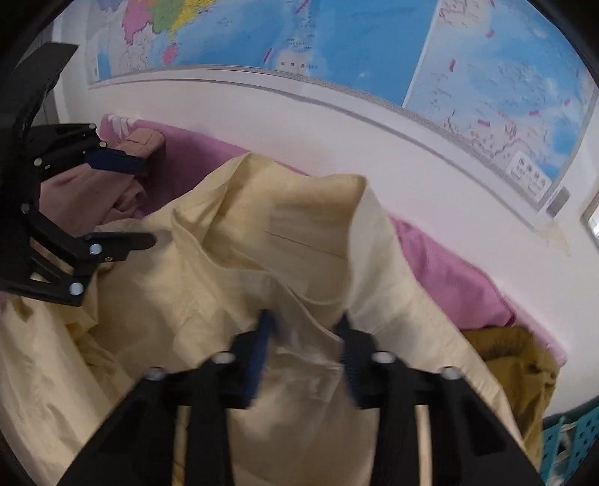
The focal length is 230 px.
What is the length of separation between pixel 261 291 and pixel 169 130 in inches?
10.86

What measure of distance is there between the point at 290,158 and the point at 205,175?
10.3cm

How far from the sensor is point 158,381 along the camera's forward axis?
5.8 cm

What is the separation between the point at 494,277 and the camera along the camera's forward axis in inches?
6.02

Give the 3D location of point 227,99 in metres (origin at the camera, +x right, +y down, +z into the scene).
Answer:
(-0.073, -0.161, 0.185)

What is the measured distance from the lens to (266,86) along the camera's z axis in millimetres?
159

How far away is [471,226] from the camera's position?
0.14 m

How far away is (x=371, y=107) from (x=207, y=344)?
194 mm

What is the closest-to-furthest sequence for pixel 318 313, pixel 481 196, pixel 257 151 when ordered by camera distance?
pixel 318 313
pixel 481 196
pixel 257 151

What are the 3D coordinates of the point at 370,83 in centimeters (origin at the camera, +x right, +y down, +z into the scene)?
(4.9, -12.1, 12.1)

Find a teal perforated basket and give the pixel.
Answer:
[577, 437]

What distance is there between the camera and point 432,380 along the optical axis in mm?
65

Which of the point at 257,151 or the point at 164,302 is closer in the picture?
the point at 164,302

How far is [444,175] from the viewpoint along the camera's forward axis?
0.14 m

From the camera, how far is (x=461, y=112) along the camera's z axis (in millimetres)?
100

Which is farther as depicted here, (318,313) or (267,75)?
(267,75)

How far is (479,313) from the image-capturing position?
16.2 centimetres

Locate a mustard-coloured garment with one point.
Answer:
(517,366)

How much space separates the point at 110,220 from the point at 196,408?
0.788 ft
